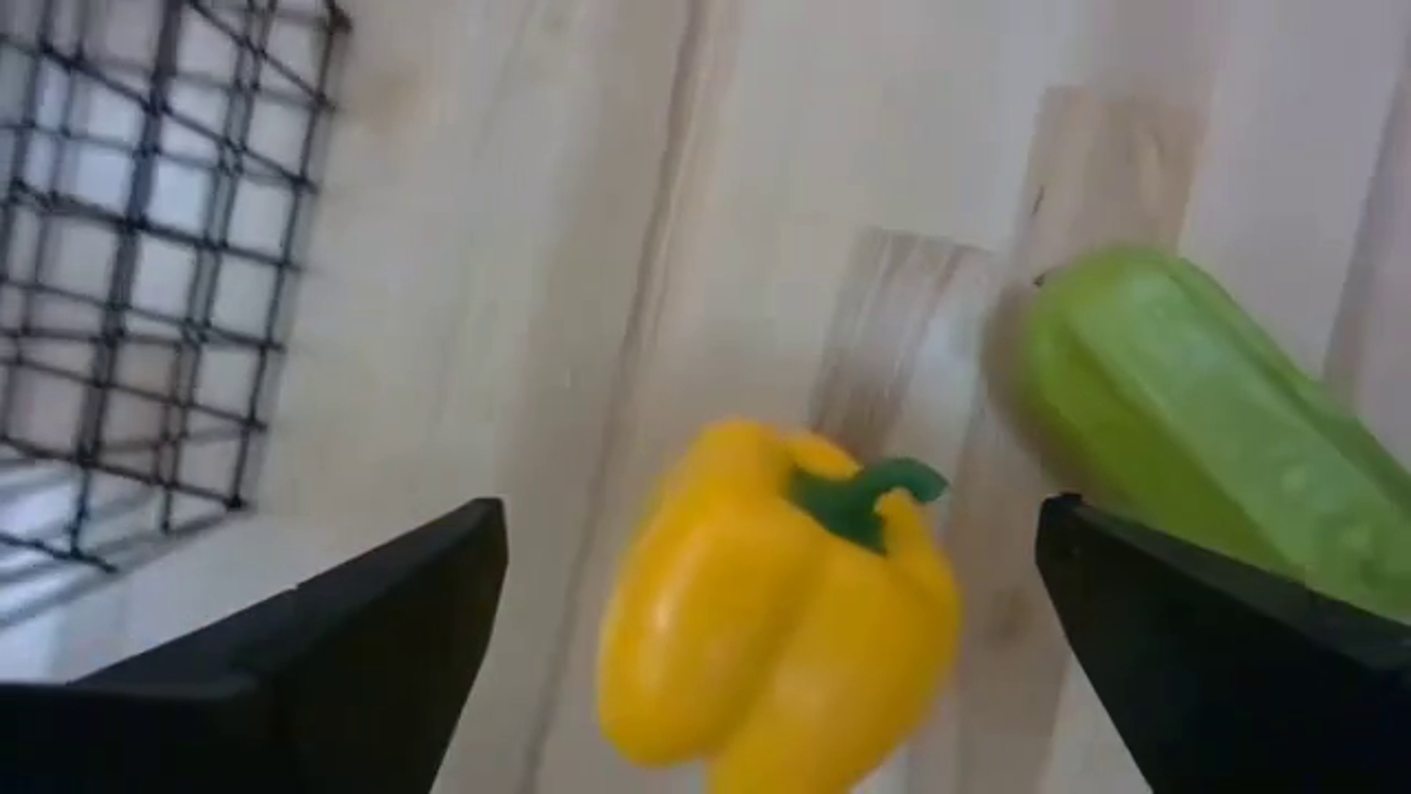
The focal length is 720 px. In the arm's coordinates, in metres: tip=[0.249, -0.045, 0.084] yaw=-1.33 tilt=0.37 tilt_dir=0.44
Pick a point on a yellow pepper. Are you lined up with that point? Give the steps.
Yellow pepper: pixel (781, 620)
Spot straight below the gripper: (776, 501)
Error right in the picture ≈ 0.001 m
Error up in the picture ≈ -0.023 m
Picture right, in the arm's axes = (cos(yaw), sin(yaw)) = (cos(-1.33), sin(-1.33)) = (0.238, -0.971)
Picture up, in the arm's axes = (-sin(yaw), cos(yaw)) = (0.971, 0.238)
Move = error right * picture right + error up * picture up = 0.001 * (0.238, -0.971) + (-0.023) * (0.971, 0.238) = (-0.022, -0.006) m
New position = tip + move = (0.249, -0.045) + (-0.022, -0.006) = (0.227, -0.051) m
Length of the move = sqrt((-0.022)^2 + (-0.006)^2) = 0.023 m
Lined up (within 0.02 m)? 0.023 >= 0.02, so no
